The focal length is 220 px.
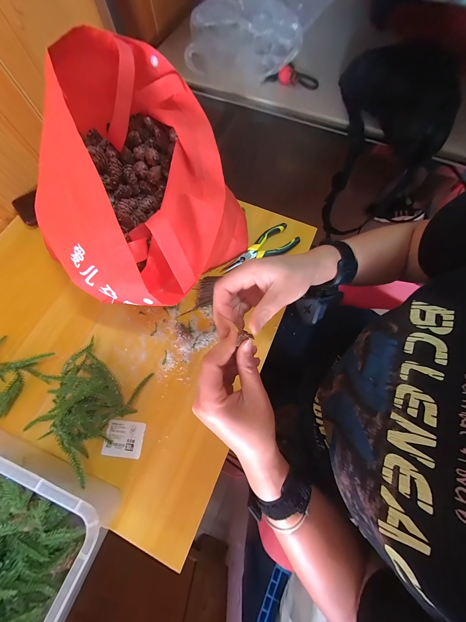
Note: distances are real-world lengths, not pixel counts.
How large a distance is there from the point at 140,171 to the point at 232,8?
1.422 ft

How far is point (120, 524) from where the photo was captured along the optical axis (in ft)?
0.98

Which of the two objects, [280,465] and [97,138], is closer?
[280,465]

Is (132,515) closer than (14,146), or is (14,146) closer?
(132,515)

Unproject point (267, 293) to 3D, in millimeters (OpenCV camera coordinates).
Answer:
(34, -17, 213)

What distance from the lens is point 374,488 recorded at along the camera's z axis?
0.17 m

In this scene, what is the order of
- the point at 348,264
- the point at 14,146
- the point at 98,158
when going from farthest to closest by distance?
the point at 14,146 > the point at 98,158 > the point at 348,264

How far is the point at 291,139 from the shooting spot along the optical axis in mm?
536

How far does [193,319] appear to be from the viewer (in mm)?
393

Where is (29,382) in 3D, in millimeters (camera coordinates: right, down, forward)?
(-338, 118, 364)

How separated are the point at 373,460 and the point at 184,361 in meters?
0.28

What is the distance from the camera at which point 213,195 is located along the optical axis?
30.9cm

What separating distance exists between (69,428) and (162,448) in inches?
5.04

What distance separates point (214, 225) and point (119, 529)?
17.15 inches

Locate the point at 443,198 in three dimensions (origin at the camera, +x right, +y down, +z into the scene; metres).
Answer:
(0.919, -0.489, 0.954)

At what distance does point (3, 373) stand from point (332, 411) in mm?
507

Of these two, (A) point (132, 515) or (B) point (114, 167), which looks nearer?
(A) point (132, 515)

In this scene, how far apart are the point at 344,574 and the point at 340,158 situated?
28.12 inches

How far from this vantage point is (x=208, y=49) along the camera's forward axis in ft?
1.57

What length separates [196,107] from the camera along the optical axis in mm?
343

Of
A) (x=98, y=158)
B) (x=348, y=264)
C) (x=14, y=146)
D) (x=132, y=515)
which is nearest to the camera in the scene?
(x=348, y=264)

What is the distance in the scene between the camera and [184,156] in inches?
12.76

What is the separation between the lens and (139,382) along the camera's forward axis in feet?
1.18
